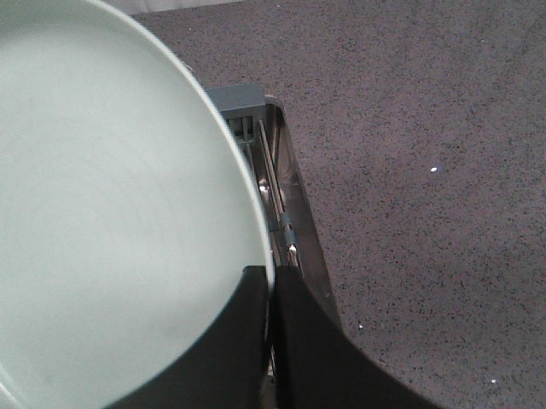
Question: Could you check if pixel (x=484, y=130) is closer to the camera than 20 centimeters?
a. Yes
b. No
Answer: b

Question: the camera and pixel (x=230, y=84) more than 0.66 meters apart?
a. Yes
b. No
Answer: b

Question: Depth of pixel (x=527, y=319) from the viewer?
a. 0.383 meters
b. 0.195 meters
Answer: a

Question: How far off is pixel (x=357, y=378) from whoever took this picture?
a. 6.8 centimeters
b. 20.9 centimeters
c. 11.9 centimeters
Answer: a

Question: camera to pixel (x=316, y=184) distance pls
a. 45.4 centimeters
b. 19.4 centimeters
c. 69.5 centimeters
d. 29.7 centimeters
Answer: a

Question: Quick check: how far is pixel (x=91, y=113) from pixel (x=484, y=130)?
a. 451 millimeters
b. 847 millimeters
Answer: a

